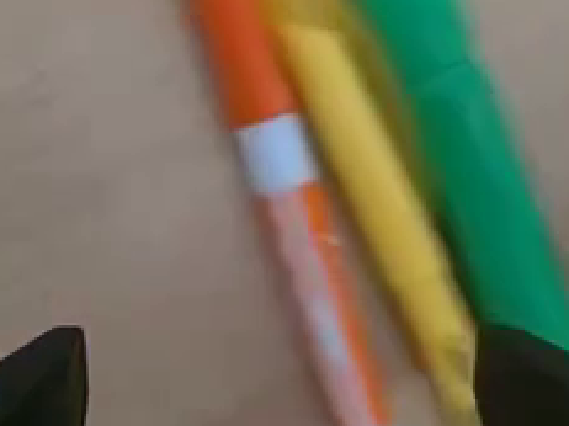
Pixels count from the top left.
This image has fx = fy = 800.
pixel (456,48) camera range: 0.152 m
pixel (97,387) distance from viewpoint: 0.146 m
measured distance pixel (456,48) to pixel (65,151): 0.075 m
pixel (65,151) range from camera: 0.143 m
